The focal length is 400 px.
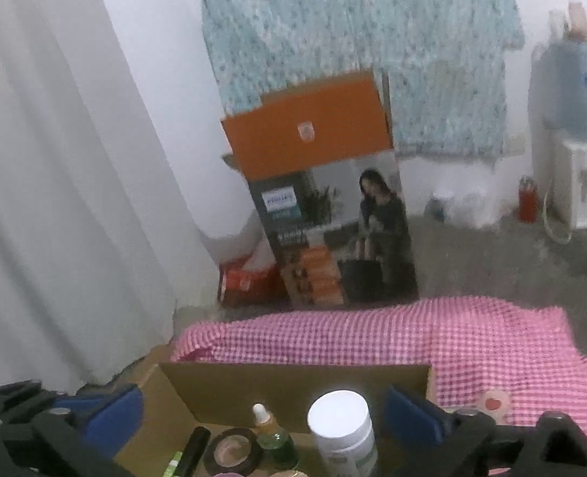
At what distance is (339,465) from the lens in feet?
0.971

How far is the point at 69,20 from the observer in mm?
1112

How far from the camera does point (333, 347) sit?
488 mm

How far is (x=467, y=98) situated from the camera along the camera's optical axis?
1447 millimetres

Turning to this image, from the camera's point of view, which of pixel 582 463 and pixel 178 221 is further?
pixel 178 221

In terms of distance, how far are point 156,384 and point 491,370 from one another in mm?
370

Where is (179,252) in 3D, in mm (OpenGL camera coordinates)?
(-435, -49, -1507)

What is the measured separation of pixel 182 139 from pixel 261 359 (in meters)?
1.109

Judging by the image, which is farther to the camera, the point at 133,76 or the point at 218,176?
the point at 218,176

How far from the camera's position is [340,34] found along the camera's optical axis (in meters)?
1.472

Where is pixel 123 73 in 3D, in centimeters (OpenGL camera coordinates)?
(-54.8, 57.0, -119.0)

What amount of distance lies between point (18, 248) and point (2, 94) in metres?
0.501

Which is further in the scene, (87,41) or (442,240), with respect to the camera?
(442,240)

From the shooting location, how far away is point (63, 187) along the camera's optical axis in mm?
1184

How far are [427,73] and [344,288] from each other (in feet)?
3.017

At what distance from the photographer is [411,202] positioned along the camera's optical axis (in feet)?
5.666

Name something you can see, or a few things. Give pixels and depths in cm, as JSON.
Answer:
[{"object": "open compact", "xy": [235, 450], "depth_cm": 39.3}]

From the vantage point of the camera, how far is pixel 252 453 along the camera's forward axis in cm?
37.7
